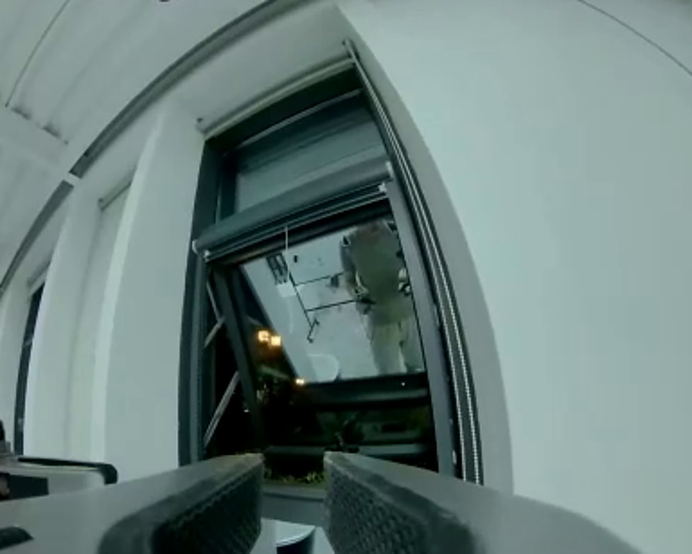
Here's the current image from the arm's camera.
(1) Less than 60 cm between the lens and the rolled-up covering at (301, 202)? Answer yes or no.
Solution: No
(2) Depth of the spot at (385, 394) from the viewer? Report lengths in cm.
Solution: ~119.0 cm
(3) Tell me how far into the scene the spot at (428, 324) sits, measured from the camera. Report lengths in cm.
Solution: ~59.7 cm
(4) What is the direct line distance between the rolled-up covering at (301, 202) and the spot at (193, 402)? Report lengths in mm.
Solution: ~714 mm
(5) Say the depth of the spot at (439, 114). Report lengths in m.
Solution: ~0.459 m
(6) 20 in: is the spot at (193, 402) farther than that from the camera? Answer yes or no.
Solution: Yes
